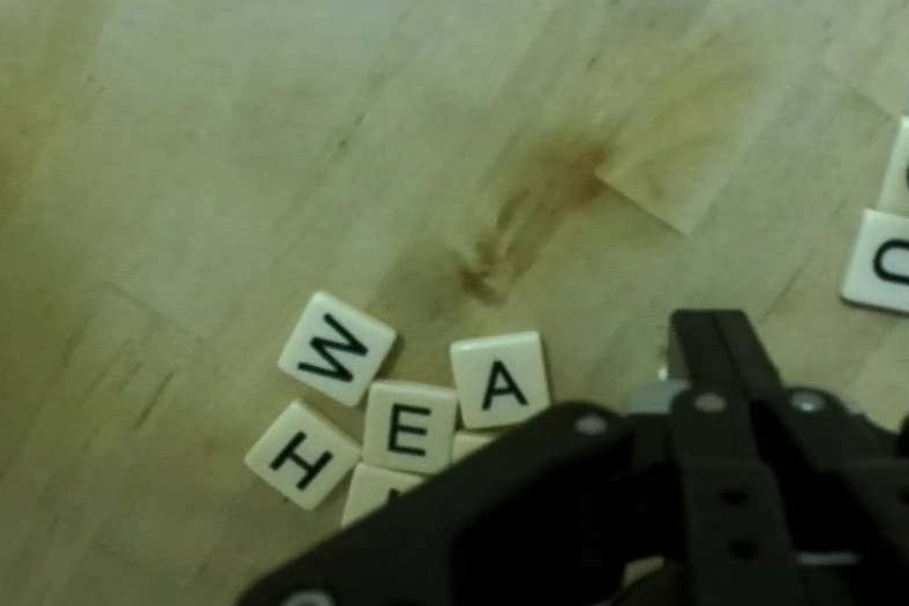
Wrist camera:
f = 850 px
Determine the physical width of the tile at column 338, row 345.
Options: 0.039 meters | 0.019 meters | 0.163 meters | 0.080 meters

0.019 meters

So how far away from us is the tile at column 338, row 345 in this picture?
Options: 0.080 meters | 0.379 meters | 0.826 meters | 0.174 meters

0.174 meters

